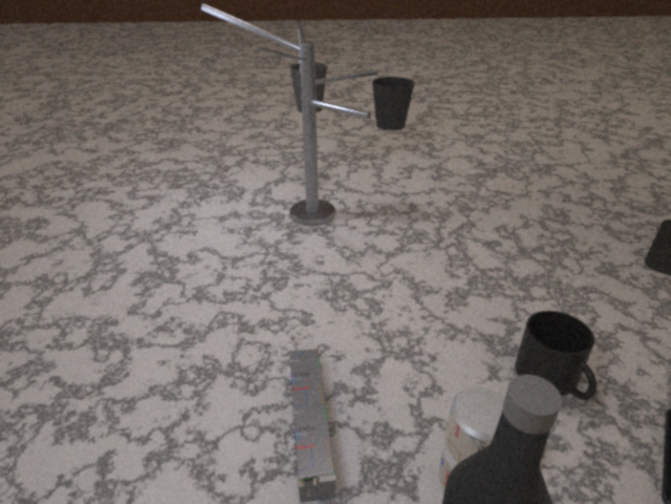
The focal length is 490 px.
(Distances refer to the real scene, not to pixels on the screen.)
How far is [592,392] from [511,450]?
1.244ft

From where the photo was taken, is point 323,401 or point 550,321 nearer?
point 323,401

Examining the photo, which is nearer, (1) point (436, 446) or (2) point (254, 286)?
(1) point (436, 446)

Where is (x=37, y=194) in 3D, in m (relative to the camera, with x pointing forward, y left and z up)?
(1.166, 0.712, 0.136)

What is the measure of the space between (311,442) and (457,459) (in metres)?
0.159

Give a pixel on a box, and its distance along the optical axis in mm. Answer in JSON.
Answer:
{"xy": [311, 428], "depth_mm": 564}

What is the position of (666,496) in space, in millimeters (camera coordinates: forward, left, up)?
(536, -363, -268)

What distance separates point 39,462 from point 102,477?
0.085 metres

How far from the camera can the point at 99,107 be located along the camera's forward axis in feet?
5.673

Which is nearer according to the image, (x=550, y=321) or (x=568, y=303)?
(x=550, y=321)

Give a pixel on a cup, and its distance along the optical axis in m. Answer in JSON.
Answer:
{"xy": [392, 101], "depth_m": 0.955}

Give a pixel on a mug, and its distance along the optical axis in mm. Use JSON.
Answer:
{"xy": [553, 361], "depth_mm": 632}

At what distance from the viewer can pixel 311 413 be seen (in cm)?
58.3

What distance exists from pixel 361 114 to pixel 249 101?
1049mm

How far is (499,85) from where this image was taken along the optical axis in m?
1.948

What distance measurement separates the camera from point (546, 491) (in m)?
0.328

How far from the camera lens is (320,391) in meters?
0.610

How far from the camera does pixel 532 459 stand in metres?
0.297

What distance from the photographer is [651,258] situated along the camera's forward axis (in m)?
0.915

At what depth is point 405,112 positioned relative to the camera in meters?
0.982
